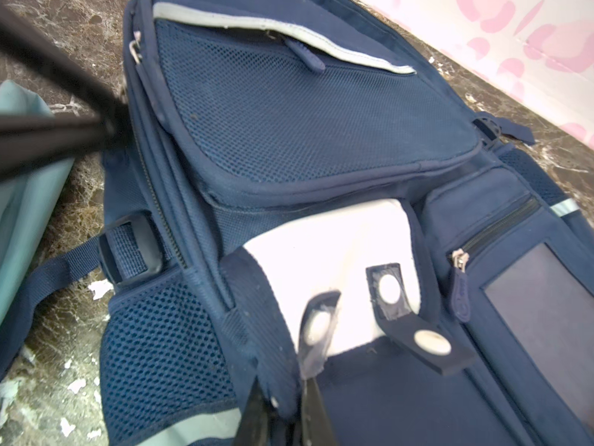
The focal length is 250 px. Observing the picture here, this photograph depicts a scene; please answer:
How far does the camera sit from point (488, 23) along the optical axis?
1.198 ft

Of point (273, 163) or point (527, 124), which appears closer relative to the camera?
point (273, 163)

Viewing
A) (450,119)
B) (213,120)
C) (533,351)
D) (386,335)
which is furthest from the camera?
(450,119)

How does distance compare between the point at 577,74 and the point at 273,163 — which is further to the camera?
the point at 577,74

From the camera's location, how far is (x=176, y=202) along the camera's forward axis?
97 mm

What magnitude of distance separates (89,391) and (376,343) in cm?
20.3

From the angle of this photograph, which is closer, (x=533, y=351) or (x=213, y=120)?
(x=213, y=120)

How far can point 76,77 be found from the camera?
8.8cm

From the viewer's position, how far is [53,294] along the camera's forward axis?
0.621 ft

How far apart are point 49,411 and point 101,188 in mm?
167

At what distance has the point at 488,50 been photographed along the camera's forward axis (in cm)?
38.3

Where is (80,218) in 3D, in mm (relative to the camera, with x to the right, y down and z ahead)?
(-196, -4, 214)

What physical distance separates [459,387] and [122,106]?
21.1cm

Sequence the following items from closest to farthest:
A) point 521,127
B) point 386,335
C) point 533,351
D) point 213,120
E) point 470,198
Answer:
point 213,120 → point 386,335 → point 533,351 → point 470,198 → point 521,127

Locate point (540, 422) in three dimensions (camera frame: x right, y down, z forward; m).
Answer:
(0.130, 0.100, 0.143)

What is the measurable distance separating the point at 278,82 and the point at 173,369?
14.8 cm

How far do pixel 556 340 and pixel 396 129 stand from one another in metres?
0.162

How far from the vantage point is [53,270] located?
0.187 meters

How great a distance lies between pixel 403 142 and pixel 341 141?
0.170 feet

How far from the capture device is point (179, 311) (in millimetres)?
122

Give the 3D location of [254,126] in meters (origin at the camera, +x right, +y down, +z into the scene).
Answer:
(-0.020, -0.042, 0.116)

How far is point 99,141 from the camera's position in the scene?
0.112 m

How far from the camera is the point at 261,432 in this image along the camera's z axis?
0.210 ft
